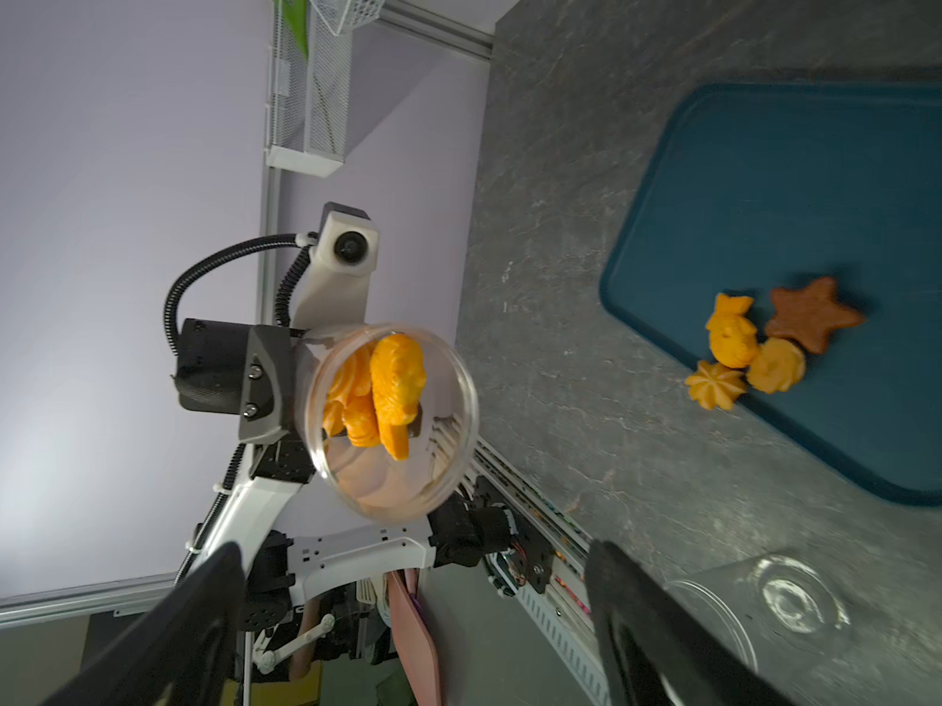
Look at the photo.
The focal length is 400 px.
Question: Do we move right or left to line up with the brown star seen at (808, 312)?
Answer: Right

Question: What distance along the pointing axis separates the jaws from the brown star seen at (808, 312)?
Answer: 8.0in

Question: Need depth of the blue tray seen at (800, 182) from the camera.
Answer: 11.9in

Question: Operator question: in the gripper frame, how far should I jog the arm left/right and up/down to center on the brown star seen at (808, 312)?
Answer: Right 11.1in / down 0.8in

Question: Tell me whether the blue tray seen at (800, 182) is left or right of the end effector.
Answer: Right

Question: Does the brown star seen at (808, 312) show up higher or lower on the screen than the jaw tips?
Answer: Higher

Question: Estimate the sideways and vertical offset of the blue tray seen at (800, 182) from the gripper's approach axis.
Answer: Right 11.6in / up 2.2in

